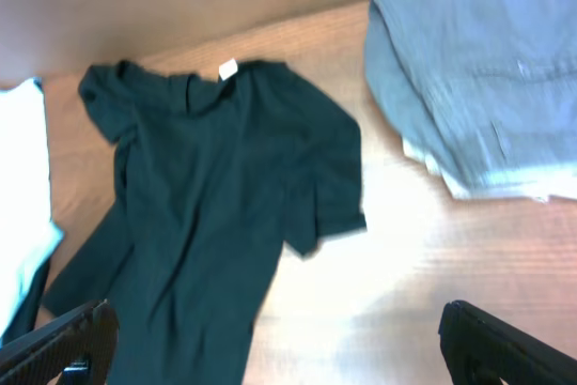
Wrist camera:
The Euclidean distance from the gripper fingertips to the black garment seen at (239, 164) is 42.0 centimeters.
